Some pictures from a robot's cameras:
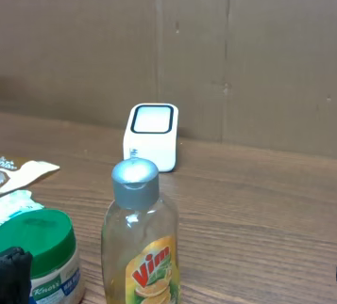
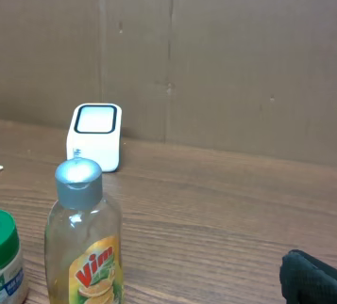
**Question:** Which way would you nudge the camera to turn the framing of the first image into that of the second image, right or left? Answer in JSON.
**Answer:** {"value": "right"}

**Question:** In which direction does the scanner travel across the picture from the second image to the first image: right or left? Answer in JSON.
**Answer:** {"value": "right"}

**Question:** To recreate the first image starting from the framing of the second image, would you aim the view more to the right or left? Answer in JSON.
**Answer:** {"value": "left"}

